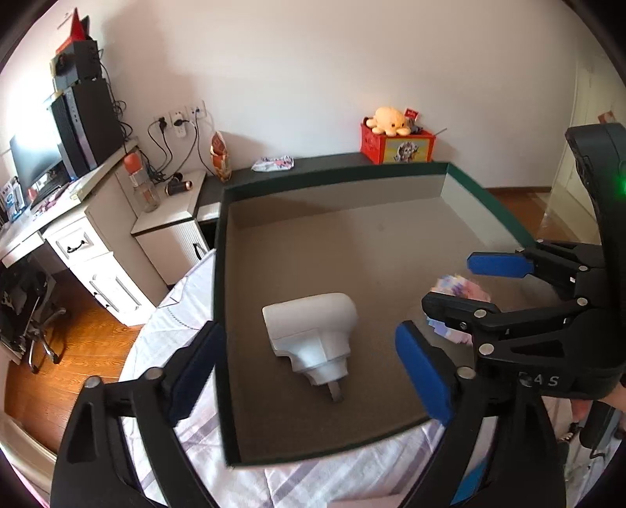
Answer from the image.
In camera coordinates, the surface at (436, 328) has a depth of 16 centimeters.
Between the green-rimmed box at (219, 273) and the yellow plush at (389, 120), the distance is 103 centimeters.
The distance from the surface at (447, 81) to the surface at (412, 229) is 134 centimeters.
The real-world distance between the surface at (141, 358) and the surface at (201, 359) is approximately 13 centimeters.
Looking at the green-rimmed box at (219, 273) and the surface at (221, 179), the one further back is the surface at (221, 179).
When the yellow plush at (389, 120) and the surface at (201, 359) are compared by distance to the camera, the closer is the surface at (201, 359).
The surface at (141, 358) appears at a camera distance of 16 centimeters.
